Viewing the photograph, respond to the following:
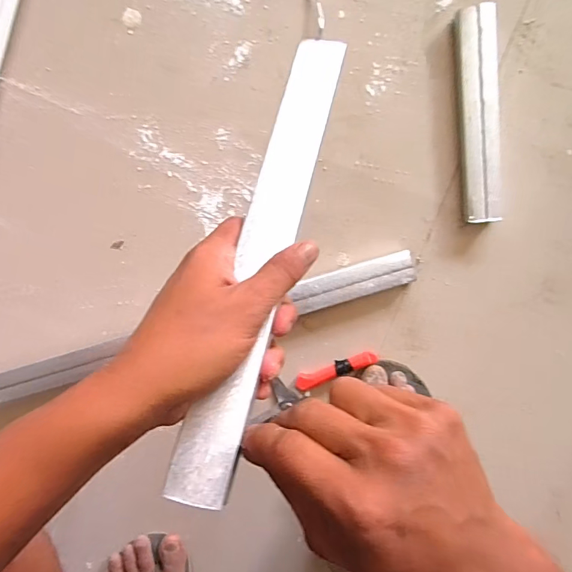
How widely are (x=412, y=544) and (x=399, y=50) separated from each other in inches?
17.78

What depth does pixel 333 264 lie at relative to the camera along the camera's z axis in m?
0.48

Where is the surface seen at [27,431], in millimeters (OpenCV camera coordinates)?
(-119, 67, 202)

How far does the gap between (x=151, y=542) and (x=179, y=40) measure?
1.883 ft

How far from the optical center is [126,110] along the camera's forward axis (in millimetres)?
471

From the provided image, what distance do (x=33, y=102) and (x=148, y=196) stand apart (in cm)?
15.8

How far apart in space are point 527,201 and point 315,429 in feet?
1.31

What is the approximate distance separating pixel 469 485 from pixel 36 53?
555mm

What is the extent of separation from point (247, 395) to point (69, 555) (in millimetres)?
463

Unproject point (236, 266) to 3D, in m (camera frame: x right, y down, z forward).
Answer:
(-0.030, -0.012, 0.268)

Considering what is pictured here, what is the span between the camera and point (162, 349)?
212 mm

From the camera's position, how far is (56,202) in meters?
0.49

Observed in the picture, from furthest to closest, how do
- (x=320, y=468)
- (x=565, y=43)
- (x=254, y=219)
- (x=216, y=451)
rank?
(x=565, y=43) > (x=254, y=219) > (x=216, y=451) > (x=320, y=468)

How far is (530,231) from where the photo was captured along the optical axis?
479 mm

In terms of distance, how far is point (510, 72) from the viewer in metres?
0.46

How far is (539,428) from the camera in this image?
0.52 meters

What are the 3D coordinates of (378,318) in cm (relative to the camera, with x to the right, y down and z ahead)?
(10.5, 3.7, 49.9)

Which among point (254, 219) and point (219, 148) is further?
point (219, 148)

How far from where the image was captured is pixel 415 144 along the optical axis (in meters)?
0.47

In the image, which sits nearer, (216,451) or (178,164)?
(216,451)

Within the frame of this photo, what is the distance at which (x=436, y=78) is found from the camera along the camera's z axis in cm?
46.0

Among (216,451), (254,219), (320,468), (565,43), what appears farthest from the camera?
(565,43)
